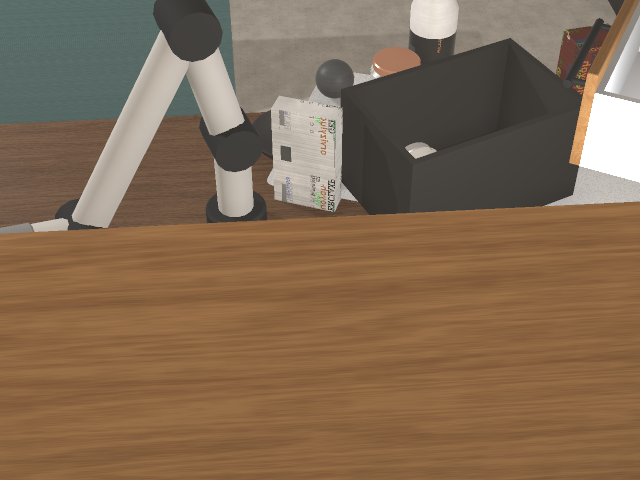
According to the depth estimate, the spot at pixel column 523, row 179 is 150 cm from the camera.
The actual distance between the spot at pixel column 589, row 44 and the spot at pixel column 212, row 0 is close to 185 cm.
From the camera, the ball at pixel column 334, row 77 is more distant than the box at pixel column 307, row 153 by 23 cm.
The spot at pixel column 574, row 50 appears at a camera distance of 154 cm.
